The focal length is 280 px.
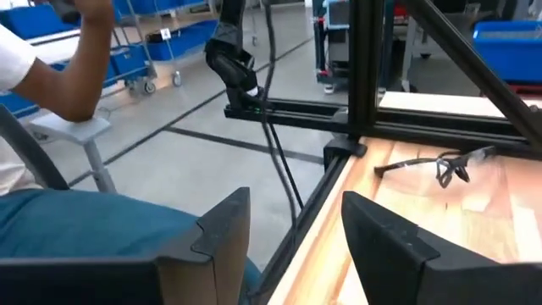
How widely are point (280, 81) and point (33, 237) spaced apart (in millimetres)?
2529

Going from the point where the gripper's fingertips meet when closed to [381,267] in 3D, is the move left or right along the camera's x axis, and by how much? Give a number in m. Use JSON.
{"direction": "right", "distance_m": 0.020}

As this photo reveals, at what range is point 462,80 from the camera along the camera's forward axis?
218.5 cm

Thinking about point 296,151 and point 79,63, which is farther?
point 296,151

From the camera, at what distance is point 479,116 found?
401 millimetres

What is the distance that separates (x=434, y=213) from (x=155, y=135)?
2.266 meters

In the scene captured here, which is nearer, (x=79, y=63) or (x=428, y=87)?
(x=79, y=63)

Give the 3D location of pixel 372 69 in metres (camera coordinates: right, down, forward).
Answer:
(0.138, -0.117, 0.377)

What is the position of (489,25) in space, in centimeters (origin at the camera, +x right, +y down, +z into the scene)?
(127.5, -75.2, 159.0)

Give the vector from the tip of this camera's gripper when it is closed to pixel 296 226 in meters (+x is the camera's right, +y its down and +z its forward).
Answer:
(0.017, 0.062, 0.196)

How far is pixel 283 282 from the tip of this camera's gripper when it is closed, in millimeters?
177

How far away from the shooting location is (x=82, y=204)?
0.644m

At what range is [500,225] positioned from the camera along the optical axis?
0.881 feet

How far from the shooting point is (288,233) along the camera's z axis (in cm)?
30.2

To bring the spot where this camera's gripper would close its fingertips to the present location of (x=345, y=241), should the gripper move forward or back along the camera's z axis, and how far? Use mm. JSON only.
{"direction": "forward", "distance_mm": 171}

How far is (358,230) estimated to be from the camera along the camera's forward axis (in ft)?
0.294

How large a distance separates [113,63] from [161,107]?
69.2cm

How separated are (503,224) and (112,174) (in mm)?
2060

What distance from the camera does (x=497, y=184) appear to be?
31.3cm

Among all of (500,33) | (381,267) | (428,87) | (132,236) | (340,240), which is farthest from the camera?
(428,87)

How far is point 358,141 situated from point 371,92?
0.248 ft

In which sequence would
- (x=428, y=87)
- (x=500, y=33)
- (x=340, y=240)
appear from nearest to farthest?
(x=340, y=240), (x=500, y=33), (x=428, y=87)

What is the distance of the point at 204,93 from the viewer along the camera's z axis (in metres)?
2.905

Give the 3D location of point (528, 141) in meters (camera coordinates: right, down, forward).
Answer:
(0.320, -0.015, 0.338)

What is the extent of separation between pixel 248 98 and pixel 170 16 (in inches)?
142.61

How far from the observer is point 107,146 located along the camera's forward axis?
2206 mm

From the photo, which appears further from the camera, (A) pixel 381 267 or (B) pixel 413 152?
(B) pixel 413 152
